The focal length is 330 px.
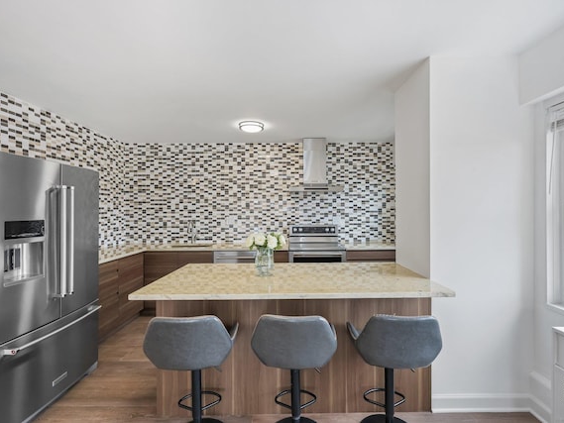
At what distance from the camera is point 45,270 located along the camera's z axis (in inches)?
94.4

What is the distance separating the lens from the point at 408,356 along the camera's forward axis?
1.81 metres

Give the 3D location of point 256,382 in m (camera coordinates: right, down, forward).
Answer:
(-0.18, 1.22, 2.35)

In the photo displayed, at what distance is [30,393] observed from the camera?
7.47 feet

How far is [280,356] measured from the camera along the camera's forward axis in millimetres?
1833

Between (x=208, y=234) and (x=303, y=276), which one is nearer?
(x=303, y=276)

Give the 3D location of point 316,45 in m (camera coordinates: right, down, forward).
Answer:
(0.23, -1.07, 2.11)

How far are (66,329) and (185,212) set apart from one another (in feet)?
9.01

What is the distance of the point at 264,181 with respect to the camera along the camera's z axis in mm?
5181

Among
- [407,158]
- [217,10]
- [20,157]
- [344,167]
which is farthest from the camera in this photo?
[344,167]

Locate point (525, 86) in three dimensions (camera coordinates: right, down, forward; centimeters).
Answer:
(174, -89, 229)

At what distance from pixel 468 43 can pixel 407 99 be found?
2.04 ft

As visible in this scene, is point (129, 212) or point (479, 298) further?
point (129, 212)

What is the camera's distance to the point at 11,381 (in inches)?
84.2

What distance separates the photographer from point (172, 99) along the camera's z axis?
3.17 meters

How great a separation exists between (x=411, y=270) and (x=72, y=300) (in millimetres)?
2775

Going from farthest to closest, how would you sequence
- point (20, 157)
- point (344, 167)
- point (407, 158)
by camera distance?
point (344, 167) → point (407, 158) → point (20, 157)

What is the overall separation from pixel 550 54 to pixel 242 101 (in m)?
2.40

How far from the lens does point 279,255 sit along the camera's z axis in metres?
4.66

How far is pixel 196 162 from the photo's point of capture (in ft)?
17.1

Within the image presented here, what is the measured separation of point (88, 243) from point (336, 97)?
2.60 m

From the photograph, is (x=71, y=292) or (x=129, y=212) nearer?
(x=71, y=292)

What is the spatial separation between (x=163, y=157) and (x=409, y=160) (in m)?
3.85
